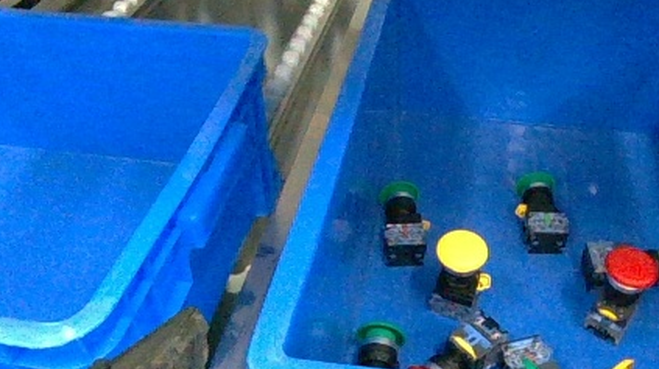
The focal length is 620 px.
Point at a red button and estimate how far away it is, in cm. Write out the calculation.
Pixel: (633, 268)
Opposite edges: (606, 257), (658, 278)
Span in the image = √((658 - 606)² + (278 - 257)²) = 56 px
True span ≈ 4.2 cm
Depth = focal length × true span / span in the image = 620 × 4.2 / 56 = 46.5 cm
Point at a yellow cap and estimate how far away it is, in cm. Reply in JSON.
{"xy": [463, 249], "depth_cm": 49.7}
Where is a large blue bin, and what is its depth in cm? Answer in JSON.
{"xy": [89, 167], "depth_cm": 64.9}
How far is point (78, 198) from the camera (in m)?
0.615
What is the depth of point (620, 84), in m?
0.684
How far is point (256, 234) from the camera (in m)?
0.556
